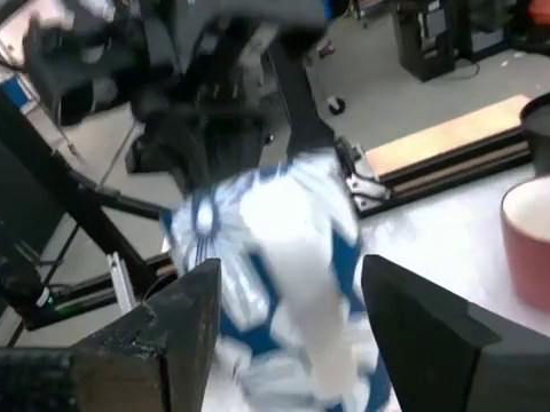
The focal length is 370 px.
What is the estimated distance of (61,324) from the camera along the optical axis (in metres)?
0.695

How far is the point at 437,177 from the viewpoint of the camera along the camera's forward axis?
0.584 meters

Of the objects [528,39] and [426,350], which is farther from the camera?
[528,39]

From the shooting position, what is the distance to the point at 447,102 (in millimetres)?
2240

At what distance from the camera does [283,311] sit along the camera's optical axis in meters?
0.135

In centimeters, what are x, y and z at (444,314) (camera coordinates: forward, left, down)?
(7.0, -3.1, 2.0)

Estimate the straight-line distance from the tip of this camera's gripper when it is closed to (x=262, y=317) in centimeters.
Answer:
3.5

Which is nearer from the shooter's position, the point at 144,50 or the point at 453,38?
the point at 144,50

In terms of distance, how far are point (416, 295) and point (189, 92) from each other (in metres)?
0.150

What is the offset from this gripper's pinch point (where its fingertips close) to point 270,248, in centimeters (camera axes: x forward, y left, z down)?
(2.3, 0.5, -0.4)

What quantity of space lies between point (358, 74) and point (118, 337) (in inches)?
125.31

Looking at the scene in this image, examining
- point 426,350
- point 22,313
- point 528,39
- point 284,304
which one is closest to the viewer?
point 426,350

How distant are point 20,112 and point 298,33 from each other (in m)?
0.464

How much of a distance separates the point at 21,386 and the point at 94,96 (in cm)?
18.2

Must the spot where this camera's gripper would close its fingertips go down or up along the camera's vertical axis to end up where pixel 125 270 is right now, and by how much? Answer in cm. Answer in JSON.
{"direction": "down", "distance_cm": 8.9}

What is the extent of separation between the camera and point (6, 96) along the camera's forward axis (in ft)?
1.468

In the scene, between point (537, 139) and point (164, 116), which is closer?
point (164, 116)

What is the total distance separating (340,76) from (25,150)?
2920mm

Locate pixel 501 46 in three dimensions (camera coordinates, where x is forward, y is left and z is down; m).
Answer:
(2.454, -1.454, -1.031)

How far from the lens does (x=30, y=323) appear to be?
680 mm

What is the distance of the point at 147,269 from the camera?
62.6 cm

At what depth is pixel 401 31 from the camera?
8.614ft

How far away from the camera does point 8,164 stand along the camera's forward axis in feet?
9.163

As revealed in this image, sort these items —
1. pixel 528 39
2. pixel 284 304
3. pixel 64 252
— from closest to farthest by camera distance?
pixel 284 304 < pixel 528 39 < pixel 64 252

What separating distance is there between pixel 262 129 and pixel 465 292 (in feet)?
1.211

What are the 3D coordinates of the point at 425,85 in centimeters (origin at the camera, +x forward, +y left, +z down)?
(248.0, -98.5, -79.4)

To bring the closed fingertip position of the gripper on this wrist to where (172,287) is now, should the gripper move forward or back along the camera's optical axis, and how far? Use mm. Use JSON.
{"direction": "back", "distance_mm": 29}
